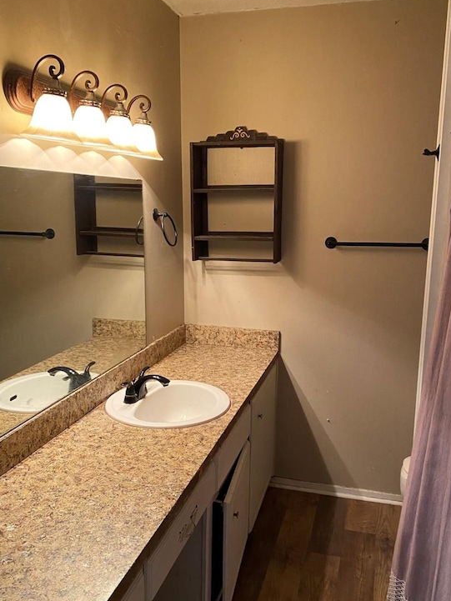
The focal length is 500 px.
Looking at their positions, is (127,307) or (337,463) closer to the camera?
(127,307)

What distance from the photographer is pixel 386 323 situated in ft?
7.76

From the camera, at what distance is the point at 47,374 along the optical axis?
1.57 meters

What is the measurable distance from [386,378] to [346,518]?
717mm

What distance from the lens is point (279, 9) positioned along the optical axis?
2254 millimetres

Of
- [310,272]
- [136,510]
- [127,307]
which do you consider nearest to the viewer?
[136,510]

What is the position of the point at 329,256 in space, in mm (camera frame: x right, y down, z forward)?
(504, -214, 2386)

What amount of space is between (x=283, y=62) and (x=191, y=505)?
194 cm

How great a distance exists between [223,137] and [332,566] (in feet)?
6.54

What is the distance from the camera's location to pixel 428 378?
3.60 ft

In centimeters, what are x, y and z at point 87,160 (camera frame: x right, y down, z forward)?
(-48, -49, 175)

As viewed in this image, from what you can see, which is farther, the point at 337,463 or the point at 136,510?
the point at 337,463

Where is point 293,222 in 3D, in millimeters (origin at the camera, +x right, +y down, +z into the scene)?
(328, -381, 2403)

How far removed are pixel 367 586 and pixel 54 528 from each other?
1.45 metres

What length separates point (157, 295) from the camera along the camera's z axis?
7.53 feet

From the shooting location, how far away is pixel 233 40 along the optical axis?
2.33 metres

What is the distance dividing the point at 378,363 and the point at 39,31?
1939mm

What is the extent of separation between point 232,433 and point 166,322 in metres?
0.80

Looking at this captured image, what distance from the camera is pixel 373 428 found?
2491mm

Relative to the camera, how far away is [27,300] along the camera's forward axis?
1.48 m

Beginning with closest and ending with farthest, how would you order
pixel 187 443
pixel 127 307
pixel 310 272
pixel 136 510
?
pixel 136 510, pixel 187 443, pixel 127 307, pixel 310 272

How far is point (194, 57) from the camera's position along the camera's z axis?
2.39 meters

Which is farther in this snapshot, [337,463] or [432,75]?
[337,463]
